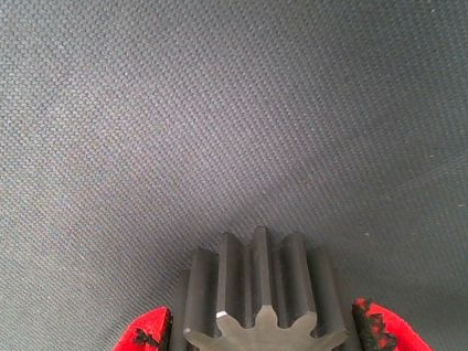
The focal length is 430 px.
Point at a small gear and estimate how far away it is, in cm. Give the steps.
Position in the image: (264, 342)
Edge pixels: (174, 314), (357, 337)
Size in the image = √((357 - 174)² + (337 - 314)²) = 184 px
Real size ≈ 3.7 cm
Depth = focal length · real size / size in the image = 430 · 3.7 / 184 = 8.6 cm
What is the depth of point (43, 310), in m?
0.114
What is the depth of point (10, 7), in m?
0.073
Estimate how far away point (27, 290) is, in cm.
11.0
